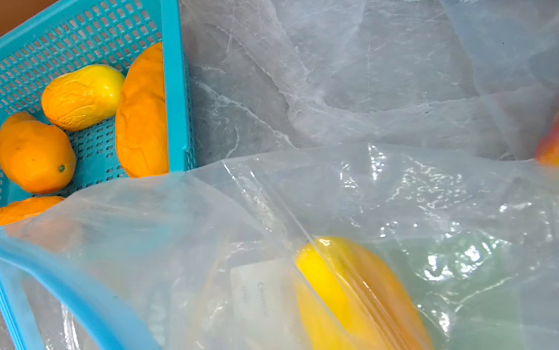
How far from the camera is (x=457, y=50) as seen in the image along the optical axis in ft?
1.163

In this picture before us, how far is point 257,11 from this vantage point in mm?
423

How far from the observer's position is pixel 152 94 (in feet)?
1.143

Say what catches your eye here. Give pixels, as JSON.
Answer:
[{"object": "zip-top bag", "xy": [258, 228]}]

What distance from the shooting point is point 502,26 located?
0.352m

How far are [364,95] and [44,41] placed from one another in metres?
0.333

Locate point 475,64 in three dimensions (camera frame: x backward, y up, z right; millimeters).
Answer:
(-348, 76, 139)

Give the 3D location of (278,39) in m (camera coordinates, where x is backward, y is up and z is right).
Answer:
(-0.404, 0.124, -0.006)

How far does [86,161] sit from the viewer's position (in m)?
0.423

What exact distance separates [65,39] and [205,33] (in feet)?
0.511

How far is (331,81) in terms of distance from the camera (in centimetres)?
37.5

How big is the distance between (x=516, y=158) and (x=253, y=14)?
0.257 m

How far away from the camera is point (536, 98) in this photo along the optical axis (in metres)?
0.329

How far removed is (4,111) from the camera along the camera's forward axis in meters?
0.448

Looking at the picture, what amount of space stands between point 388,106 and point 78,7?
1.003 ft

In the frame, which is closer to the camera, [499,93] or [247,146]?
[499,93]
